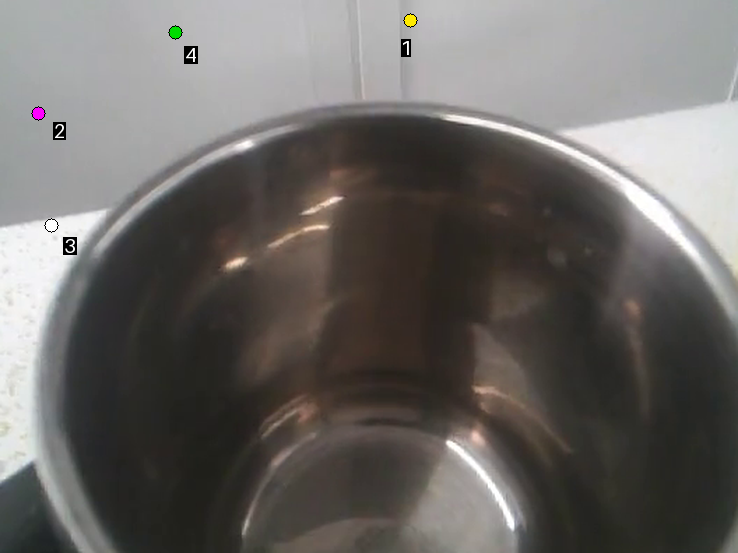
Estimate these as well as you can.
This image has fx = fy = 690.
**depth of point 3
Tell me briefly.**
About 45.9 centimeters from the camera.

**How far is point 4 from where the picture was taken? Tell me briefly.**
79.5 centimeters.

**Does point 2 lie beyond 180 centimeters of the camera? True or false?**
false

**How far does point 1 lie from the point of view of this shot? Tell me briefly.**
86.2 centimeters or so.

